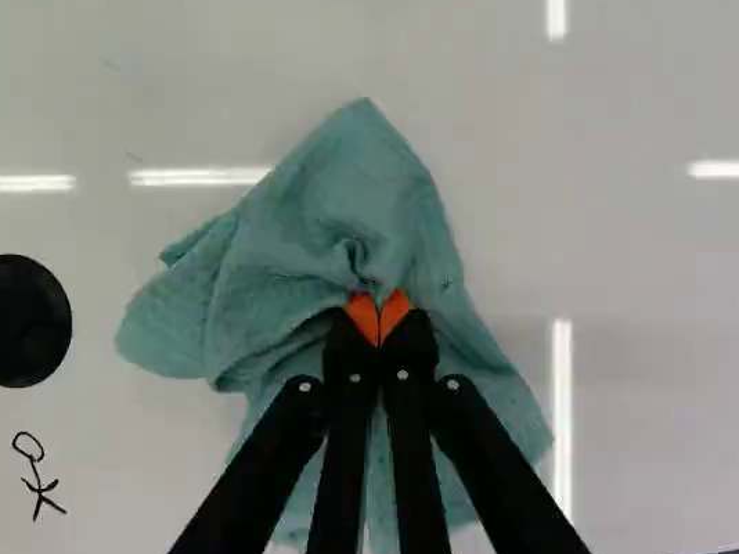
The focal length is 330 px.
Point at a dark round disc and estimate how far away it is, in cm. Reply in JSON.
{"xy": [13, 319], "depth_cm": 21.7}
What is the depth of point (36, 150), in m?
0.216
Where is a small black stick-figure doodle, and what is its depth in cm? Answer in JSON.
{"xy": [38, 478], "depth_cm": 22.0}
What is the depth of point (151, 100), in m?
0.214
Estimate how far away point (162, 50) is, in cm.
21.3
